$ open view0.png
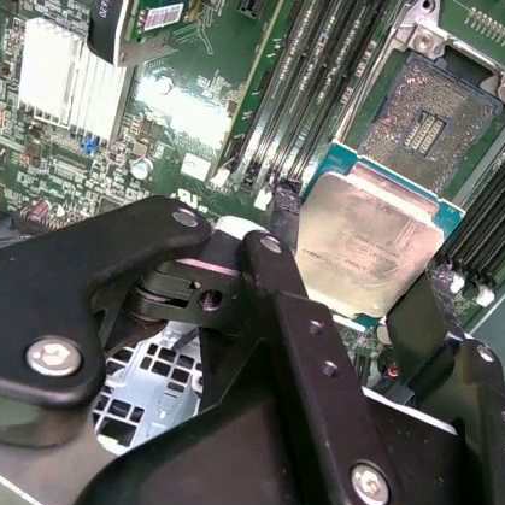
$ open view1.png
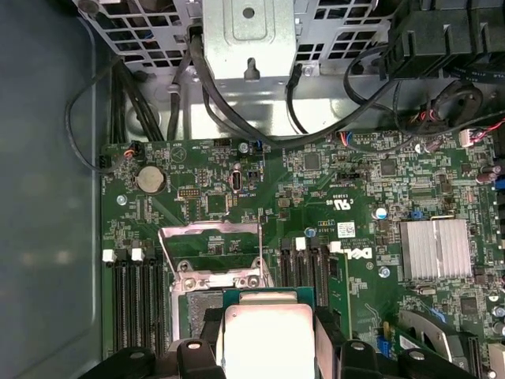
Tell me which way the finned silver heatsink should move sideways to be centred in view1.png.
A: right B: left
B
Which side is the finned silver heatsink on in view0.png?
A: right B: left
B
